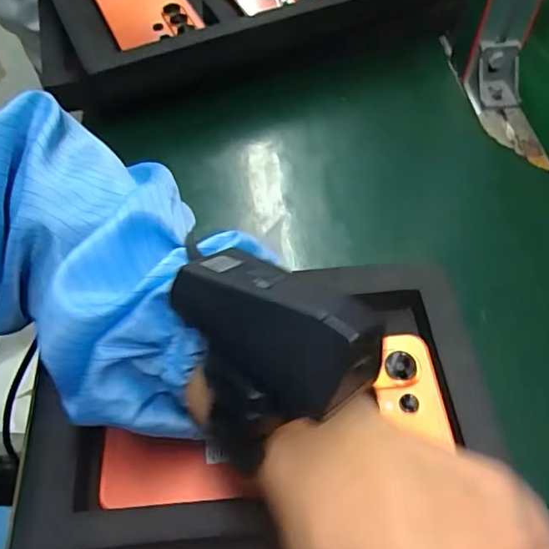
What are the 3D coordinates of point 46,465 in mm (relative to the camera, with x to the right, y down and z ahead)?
(-108, 90, 254)

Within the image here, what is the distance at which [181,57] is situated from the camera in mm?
435

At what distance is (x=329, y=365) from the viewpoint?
15.3cm

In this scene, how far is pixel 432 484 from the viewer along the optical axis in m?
0.186

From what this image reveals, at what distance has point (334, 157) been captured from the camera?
1.475ft

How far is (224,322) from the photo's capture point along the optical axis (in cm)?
17.3

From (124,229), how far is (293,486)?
0.363ft

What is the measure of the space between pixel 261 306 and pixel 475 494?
0.100m

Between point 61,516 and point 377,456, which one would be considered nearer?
point 377,456

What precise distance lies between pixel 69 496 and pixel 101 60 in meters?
0.339

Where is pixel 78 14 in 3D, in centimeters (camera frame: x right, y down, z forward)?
(-17.4, -23.0, 47.5)

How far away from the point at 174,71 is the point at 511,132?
0.954 feet

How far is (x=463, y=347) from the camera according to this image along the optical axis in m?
0.290

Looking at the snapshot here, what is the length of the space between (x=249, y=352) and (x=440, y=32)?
47.9cm

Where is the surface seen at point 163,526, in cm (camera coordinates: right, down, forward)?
(-4.9, 11.1, 23.8)

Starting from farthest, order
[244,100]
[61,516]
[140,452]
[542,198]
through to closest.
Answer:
1. [244,100]
2. [542,198]
3. [140,452]
4. [61,516]

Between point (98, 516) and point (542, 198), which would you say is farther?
point (542, 198)

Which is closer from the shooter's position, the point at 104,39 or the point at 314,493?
the point at 314,493

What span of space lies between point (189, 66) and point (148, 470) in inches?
12.82

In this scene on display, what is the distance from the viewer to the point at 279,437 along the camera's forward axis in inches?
7.32

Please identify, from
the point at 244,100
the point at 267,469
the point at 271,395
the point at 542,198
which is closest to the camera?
the point at 271,395

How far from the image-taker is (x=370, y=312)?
318 millimetres

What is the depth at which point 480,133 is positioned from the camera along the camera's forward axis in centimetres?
46.0
